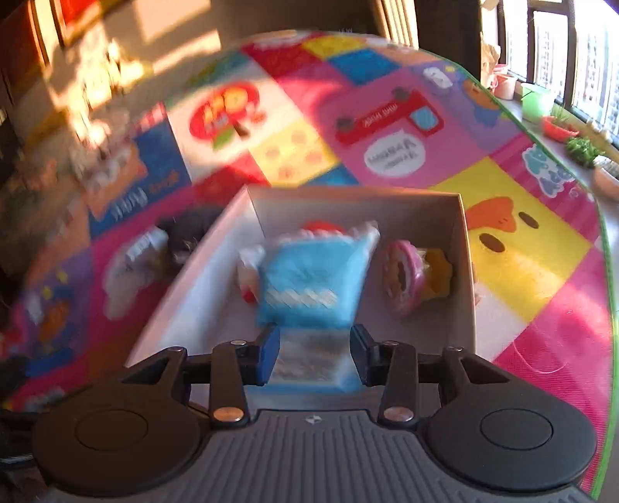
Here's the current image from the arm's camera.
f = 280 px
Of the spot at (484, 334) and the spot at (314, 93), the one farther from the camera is the spot at (314, 93).
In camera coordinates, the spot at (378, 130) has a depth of 0.372 meters.
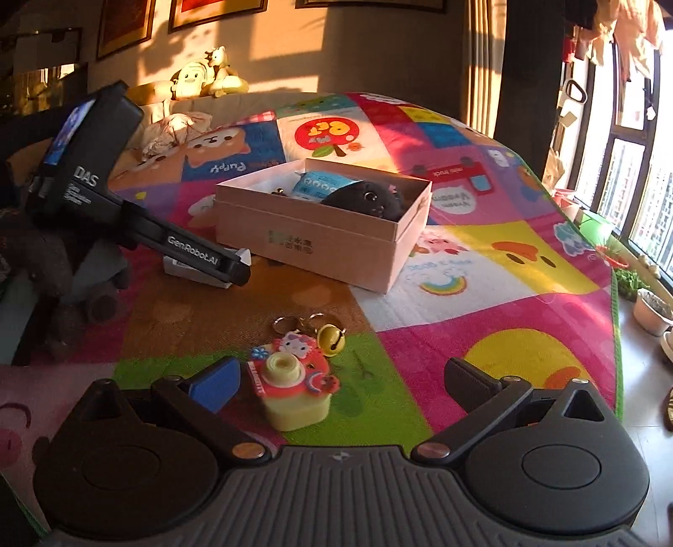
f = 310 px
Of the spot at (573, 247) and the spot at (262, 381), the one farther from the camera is the spot at (573, 247).
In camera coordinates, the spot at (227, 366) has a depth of 0.113 meters.
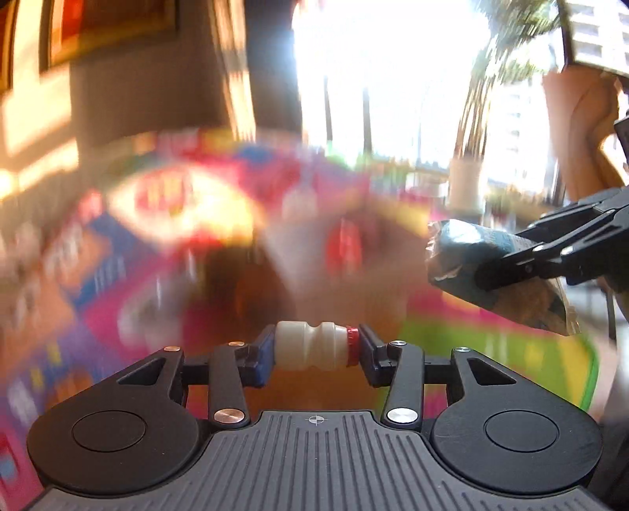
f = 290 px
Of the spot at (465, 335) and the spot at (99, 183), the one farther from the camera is the spot at (99, 183).
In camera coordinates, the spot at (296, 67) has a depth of 1.149 meters.
